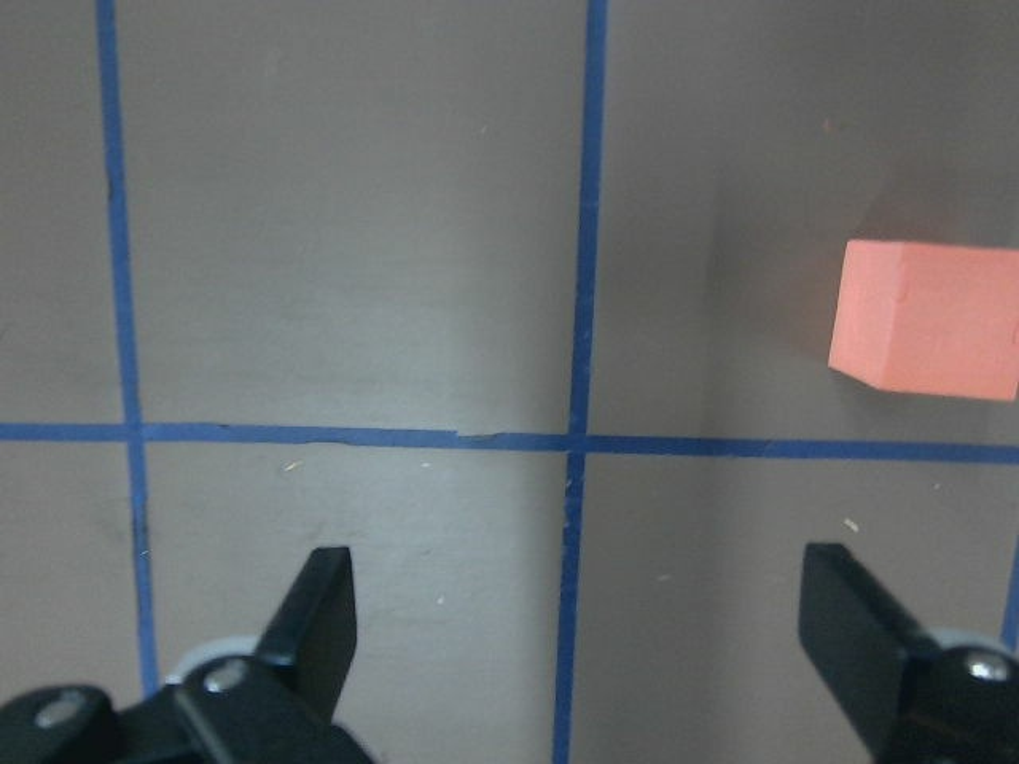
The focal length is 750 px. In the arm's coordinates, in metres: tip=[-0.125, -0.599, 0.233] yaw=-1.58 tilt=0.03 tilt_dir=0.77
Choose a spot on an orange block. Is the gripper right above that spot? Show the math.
Orange block: pixel (929, 311)
Going straight down, the gripper lands at: (565, 374)
Error right in the image ≈ 0.155 m
Error up in the image ≈ 0.036 m
Image right, in the arm's axes = (cos(yaw), sin(yaw)) = (cos(-1.58), sin(-1.58)) = (-0.009, -1.000)
Image up, in the arm's axes = (-sin(yaw), cos(yaw)) = (1.000, -0.009)
Move = error right * image right + error up * image up = 0.155 * (-0.009, -1.000) + 0.036 * (1.000, -0.009) = (0.035, -0.155) m
Target = tip + move = (-0.125, -0.599) + (0.035, -0.155) = (-0.090, -0.754) m
Distance to move = sqrt(0.035^2 + (-0.155)^2) = 0.159 m
Lined up (within 0.02 m)? 0.159 >= 0.02, so no
